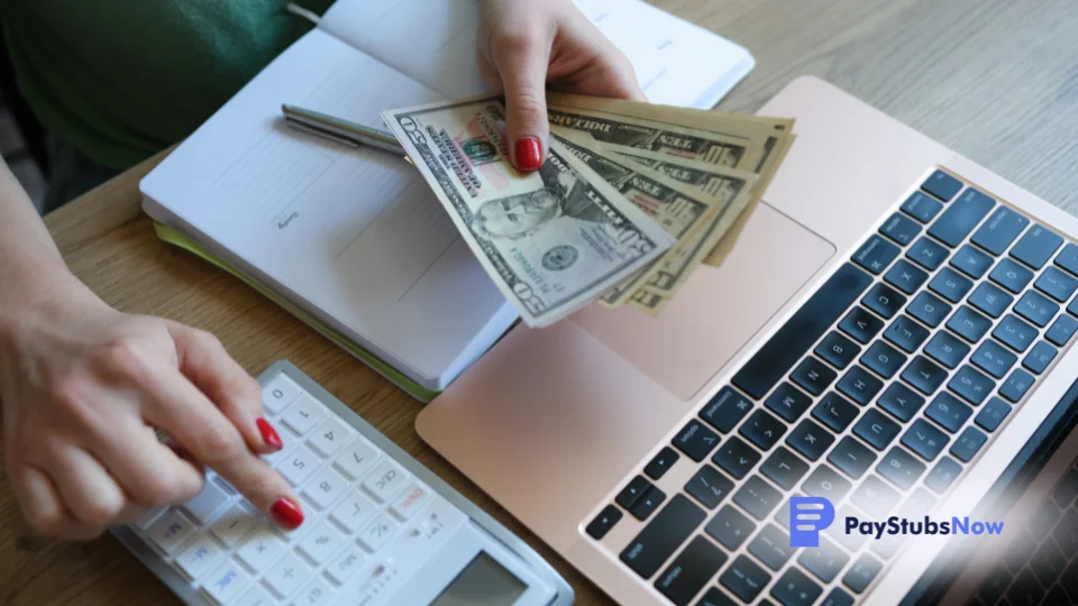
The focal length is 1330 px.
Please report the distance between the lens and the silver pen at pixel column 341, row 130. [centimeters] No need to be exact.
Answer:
75 cm
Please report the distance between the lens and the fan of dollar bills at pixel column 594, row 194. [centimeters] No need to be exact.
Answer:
70 cm
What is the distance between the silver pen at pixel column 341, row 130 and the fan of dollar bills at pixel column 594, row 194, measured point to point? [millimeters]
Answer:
154 mm
